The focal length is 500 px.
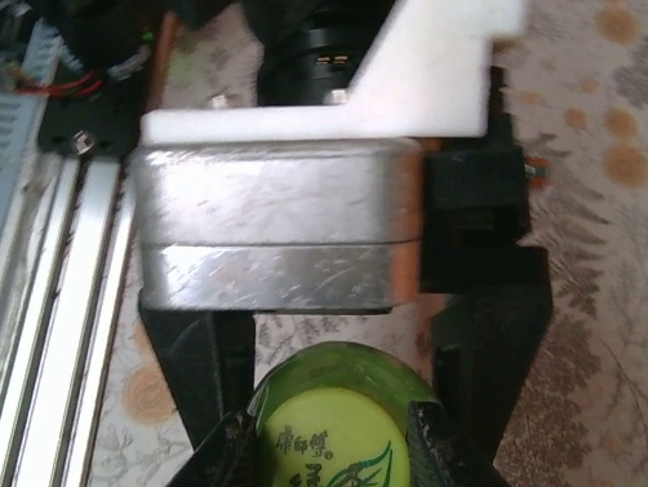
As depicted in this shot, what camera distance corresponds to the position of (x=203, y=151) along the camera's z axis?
0.067 meters

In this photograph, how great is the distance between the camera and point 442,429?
3.05 inches

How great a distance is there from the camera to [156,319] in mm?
125

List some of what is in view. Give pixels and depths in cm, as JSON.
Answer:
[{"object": "cap", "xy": [331, 472], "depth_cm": 8.6}]

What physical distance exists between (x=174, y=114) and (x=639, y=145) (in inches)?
18.18

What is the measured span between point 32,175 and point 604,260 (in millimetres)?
437

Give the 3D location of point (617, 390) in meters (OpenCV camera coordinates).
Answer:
(0.210, 0.105, 0.354)

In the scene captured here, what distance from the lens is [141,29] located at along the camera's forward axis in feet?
1.260

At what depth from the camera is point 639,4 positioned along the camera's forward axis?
481mm

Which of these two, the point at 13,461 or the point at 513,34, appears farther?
the point at 13,461

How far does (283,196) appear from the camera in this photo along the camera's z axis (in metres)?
0.067

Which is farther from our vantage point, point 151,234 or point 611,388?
point 611,388

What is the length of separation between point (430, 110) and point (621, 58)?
1.583ft

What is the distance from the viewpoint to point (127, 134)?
0.375 meters

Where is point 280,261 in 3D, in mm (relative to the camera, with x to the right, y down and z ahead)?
(-6, 2, 69)

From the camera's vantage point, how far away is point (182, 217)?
6.8 centimetres

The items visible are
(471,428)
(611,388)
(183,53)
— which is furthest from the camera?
(183,53)

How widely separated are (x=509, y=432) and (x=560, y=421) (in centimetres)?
3.9
